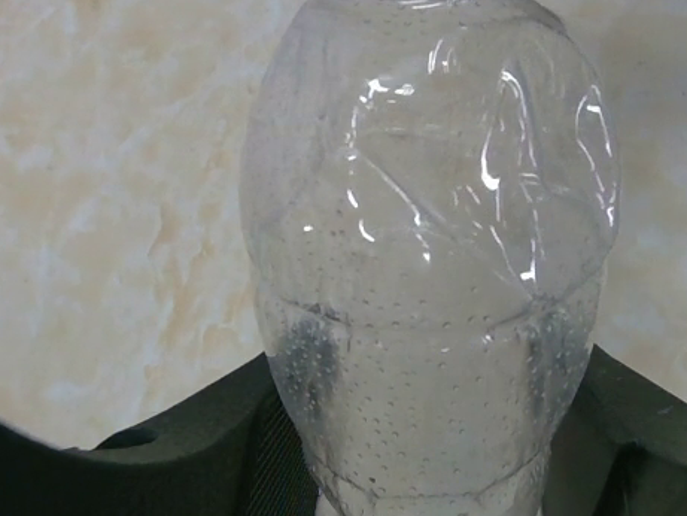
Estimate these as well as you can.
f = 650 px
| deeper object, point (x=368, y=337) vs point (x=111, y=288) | point (x=111, y=288) |
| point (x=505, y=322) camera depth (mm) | 77 |
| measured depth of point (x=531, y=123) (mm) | 75 |
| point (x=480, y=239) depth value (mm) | 74 |
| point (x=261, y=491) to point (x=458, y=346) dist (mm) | 29 |
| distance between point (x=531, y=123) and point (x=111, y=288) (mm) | 301 |
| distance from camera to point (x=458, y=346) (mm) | 76 |
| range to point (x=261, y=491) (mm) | 78 |
